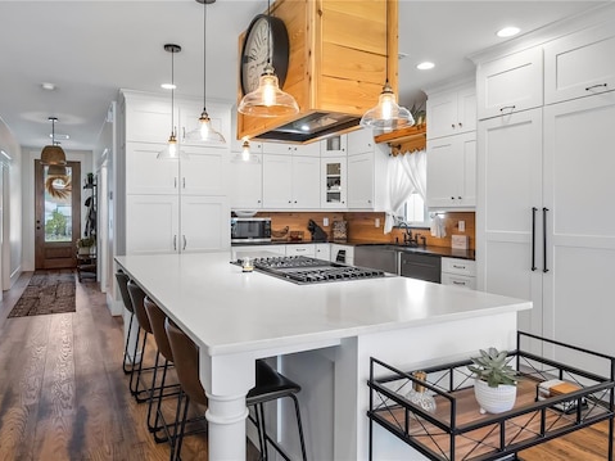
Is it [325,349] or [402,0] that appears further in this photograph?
[402,0]

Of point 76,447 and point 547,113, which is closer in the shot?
point 76,447

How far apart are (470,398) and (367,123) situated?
4.36 ft

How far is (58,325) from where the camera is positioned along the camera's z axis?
193 inches

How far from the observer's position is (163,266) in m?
2.97

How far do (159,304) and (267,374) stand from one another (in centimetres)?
52

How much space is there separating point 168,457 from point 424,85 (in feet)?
12.6

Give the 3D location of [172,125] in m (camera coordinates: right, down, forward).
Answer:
(-1.44, -1.12, 4.82)

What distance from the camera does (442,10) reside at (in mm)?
2871

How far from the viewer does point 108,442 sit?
7.83 feet

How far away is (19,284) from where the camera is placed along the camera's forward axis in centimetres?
752

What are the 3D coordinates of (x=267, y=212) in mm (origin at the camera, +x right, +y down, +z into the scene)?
(-537, -241, 6072)

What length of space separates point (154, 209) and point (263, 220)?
1.46 meters

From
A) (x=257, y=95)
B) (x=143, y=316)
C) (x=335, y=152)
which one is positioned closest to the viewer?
(x=257, y=95)

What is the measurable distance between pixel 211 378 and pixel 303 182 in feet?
15.5

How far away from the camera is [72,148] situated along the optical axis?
8970 mm

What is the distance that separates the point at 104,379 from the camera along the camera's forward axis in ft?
10.8

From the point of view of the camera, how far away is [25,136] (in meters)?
7.54

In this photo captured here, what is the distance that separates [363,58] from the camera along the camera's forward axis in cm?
239

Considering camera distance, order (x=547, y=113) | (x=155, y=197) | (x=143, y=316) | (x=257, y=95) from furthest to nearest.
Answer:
(x=155, y=197), (x=547, y=113), (x=143, y=316), (x=257, y=95)

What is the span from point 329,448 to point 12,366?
122 inches

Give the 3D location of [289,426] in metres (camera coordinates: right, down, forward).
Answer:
(-0.08, 0.84, 1.95)

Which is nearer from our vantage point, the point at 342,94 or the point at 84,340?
the point at 342,94
